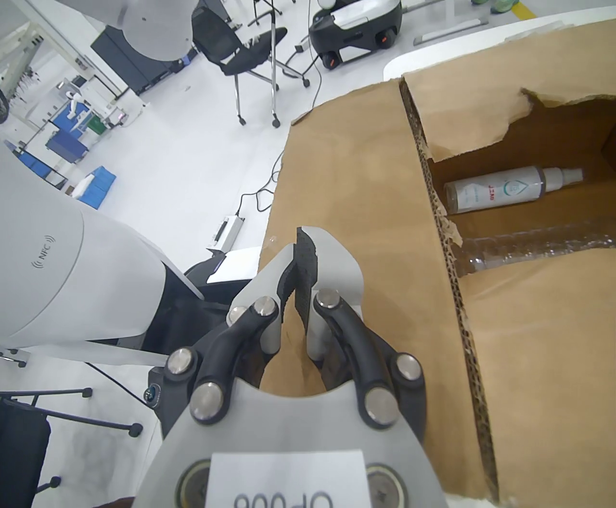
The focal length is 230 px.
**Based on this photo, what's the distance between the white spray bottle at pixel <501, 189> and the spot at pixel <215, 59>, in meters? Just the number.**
1.916

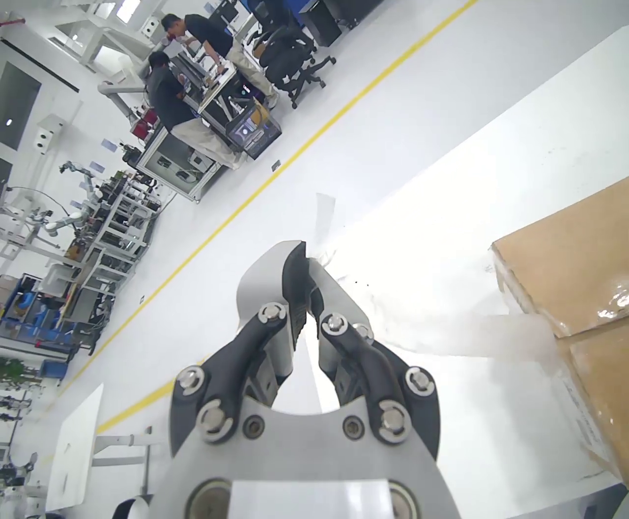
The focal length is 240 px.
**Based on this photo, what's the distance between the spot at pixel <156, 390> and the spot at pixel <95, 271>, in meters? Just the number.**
3.329

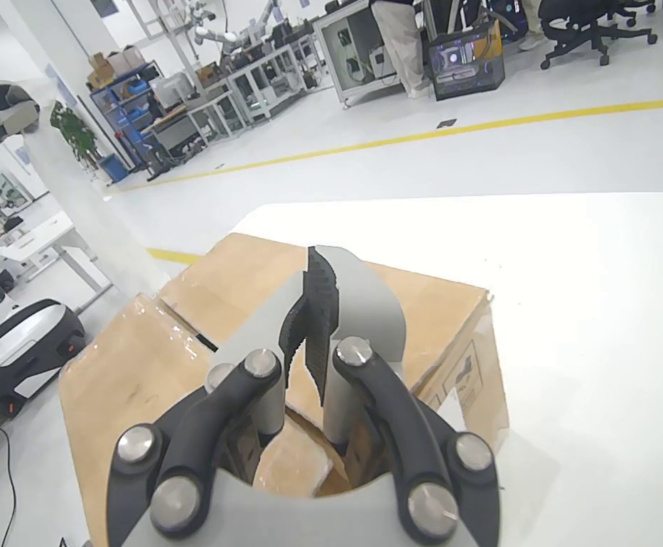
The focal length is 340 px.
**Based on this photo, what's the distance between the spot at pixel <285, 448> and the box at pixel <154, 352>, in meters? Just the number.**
0.162

